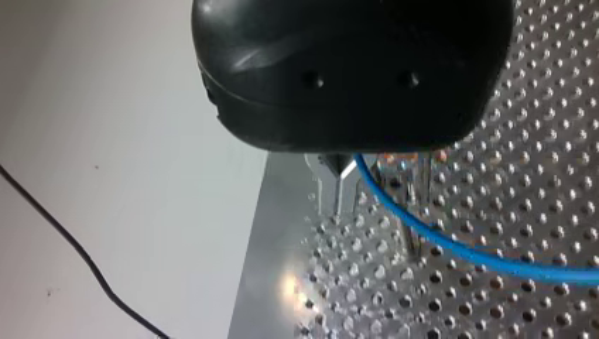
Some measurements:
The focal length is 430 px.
Pixel (308, 206) is at a depth of 367 mm.
Subtracting the depth of pixel (578, 242) from that of pixel (256, 274) gives 55 mm.
The camera is separated from pixel (524, 112) by 349 mm.
distance from pixel (423, 312) to pixel (524, 112) is roughly 181 mm
Seen from the camera, pixel (471, 264) lies at a depth of 311 mm.
